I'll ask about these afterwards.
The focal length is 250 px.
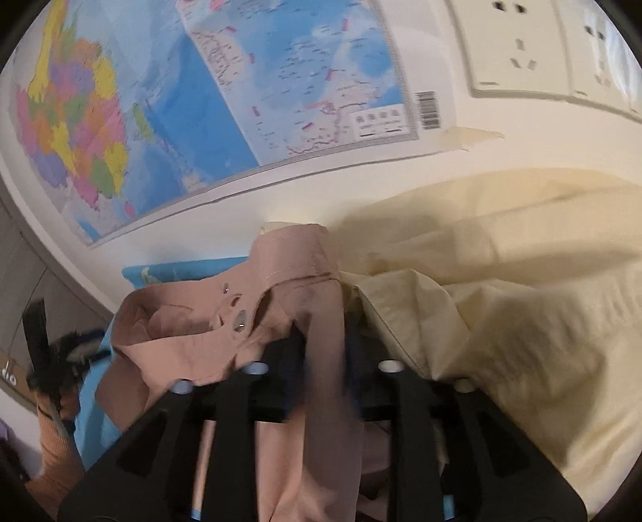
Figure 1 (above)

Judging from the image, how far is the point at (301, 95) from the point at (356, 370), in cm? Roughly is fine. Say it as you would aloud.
Seventeen centimetres.
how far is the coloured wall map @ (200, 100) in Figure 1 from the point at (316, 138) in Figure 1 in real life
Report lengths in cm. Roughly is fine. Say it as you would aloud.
Eleven centimetres.
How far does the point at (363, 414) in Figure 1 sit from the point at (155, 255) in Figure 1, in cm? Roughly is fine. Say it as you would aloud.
Forty-five centimetres.
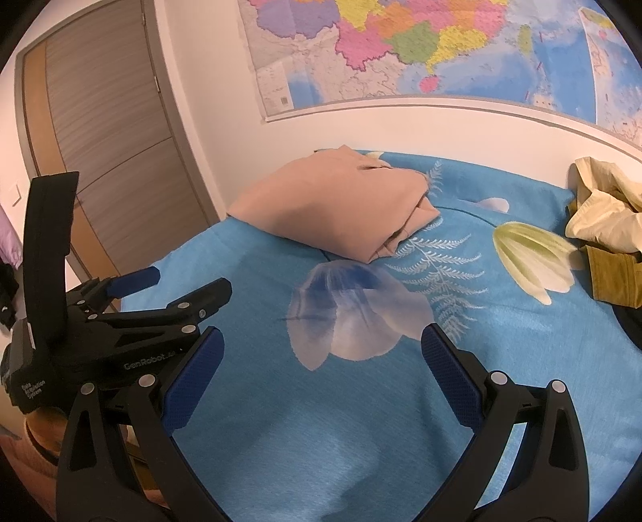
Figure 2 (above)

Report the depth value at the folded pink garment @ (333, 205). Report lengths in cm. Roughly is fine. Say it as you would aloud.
Twenty-eight centimetres.
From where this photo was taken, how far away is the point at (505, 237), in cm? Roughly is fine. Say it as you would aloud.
Twenty-five centimetres.
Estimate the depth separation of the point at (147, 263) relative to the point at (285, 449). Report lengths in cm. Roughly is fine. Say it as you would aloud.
Ninety-eight centimetres.
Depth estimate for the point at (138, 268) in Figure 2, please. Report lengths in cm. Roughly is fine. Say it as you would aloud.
One hundred nine centimetres.
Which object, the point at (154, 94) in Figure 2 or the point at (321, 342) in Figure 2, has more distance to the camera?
The point at (154, 94) in Figure 2.
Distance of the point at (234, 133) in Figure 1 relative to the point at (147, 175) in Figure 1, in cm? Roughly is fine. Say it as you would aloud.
Fifteen centimetres.
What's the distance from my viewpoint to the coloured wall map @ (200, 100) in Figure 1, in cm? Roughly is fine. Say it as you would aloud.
Sixteen centimetres.
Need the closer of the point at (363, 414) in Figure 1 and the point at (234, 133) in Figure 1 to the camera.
The point at (363, 414) in Figure 1.
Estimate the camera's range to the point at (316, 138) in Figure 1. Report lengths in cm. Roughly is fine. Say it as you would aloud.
Seventeen centimetres.
